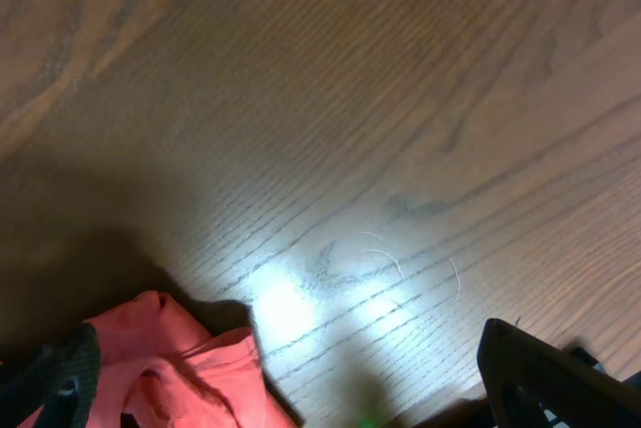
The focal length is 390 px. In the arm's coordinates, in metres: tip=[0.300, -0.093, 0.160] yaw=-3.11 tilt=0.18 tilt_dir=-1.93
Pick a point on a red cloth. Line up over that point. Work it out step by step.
Red cloth: at (179, 375)
Spot straight below the gripper: (270, 198)
Error right in the picture ≈ -0.063 m
Error up in the picture ≈ -0.115 m
Picture right, in the arm's axes = (cos(yaw), sin(yaw)) = (cos(-3.11), sin(-3.11)) = (-1.000, -0.032)
Picture up, in the arm's axes = (-sin(yaw), cos(yaw)) = (0.032, -1.000)
Move = error right × picture right + error up × picture up = -0.063 × (-1.000, -0.032) + (-0.115) × (0.032, -1.000) = (0.059, 0.117) m
Target = tip + move = (0.300, -0.093) + (0.059, 0.117) = (0.359, 0.024) m
Distance to move = √(0.059² + 0.117²) = 0.131 m
Already lined up (within 0.02 m)? 0.131 ≥ 0.02, so no
